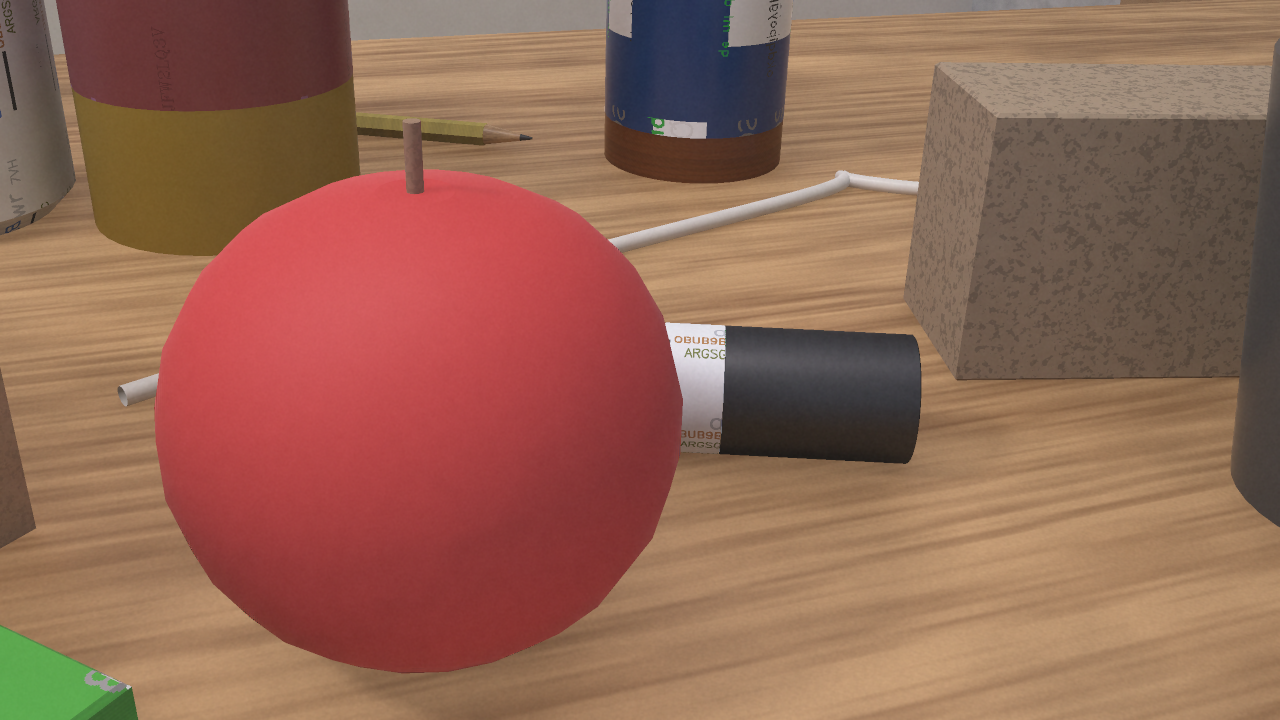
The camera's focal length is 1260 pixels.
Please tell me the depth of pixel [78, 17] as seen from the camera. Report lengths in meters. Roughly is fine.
0.32 meters
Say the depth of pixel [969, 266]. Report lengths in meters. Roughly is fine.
0.28 meters
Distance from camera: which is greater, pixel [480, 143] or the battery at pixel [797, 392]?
pixel [480, 143]
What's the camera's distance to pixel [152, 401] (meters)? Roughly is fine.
0.27 meters
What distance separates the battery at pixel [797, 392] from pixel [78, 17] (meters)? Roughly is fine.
0.21 meters
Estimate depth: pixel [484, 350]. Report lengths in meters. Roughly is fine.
0.16 meters
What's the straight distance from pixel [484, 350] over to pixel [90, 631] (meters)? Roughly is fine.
0.09 meters
